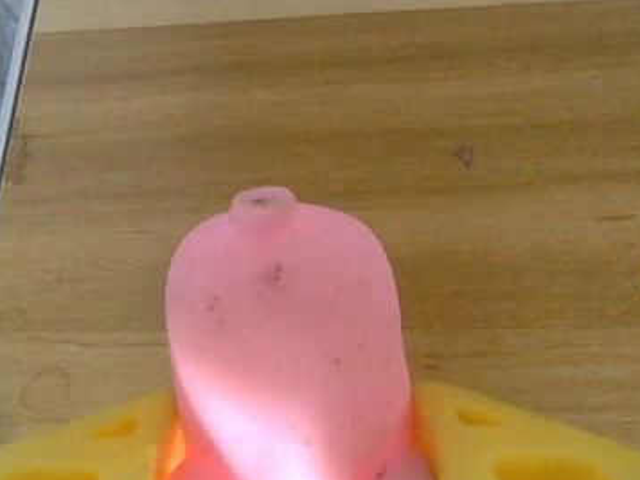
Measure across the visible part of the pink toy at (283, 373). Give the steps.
Real size ≈ 2.9 cm
Edge pixels: (174, 370), (409, 378)
Apparent size = √((409 - 174)² + (378 - 370)²) = 235 px
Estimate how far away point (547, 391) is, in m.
0.103
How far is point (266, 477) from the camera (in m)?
0.079
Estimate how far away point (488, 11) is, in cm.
13.2
